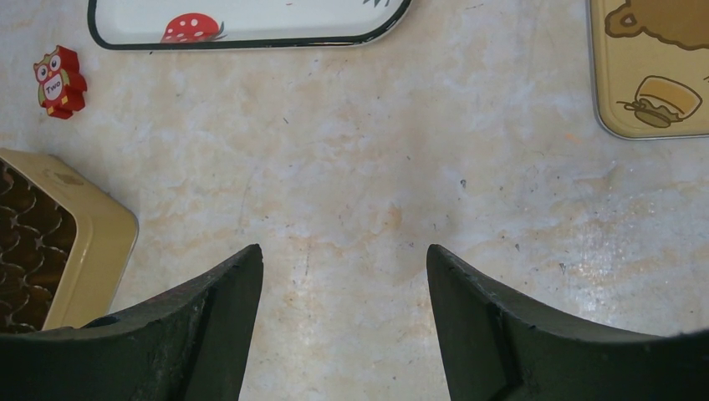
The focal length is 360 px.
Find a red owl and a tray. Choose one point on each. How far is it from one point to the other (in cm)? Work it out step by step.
Red owl: pixel (63, 83), depth ≈ 39.0 cm
Tray: pixel (131, 24), depth ≈ 37.7 cm
Offset across the image ≈ 10.1 cm
Depth offset = 39.0 - 37.7 = 1.3 cm
Straight-line distance = sqrt(offset across the image^2 + depth offset^2) = sqrt(10.1^2 + 1.3^2) = 10.2 cm
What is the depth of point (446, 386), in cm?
25.8
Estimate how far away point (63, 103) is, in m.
0.389
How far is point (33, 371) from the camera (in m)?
0.044
